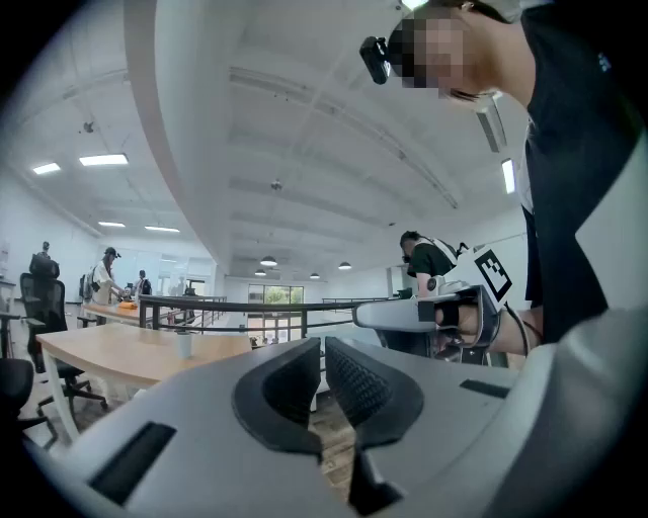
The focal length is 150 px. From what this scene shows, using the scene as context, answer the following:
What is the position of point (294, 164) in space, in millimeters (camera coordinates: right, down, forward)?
(-604, -1958, 2822)

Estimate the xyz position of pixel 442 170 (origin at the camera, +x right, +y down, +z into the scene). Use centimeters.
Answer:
(257.4, -192.1, 252.3)

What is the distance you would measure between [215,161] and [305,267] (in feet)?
18.961

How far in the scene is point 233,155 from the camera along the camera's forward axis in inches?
94.81

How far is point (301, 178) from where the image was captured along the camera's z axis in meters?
3.251

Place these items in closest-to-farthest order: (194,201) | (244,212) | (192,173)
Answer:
(192,173) < (194,201) < (244,212)

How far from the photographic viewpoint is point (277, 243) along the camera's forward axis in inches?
241.38

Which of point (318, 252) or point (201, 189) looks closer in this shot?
point (201, 189)

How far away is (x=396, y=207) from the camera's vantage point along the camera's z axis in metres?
4.337

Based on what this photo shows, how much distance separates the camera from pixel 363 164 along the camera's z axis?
2.823 m

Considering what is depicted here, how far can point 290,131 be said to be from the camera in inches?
82.07

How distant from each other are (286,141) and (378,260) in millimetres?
5273

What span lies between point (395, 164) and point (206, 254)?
6572 millimetres

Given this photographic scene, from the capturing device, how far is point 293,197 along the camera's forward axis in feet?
12.938

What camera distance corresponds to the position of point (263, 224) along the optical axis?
4.909 meters

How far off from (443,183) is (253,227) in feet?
19.203

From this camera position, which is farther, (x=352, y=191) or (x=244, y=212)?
(x=244, y=212)

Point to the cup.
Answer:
(183,345)
